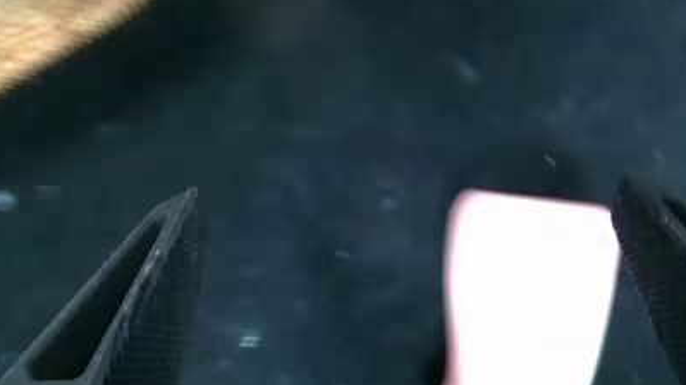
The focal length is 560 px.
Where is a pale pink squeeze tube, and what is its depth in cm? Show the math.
Position in the image: (532, 246)
Opposite edges: (447, 350), (595, 365)
Span in pixels = sqrt((595 - 447)^2 + (365 - 350)^2) = 149 px
Physical span: about 4.7 cm
Depth = focal length * physical span / span in pixels = 560 * 4.7 / 149 = 17.7 cm
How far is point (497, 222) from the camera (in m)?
0.167
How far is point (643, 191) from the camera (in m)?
0.109
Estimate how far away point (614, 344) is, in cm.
20.2
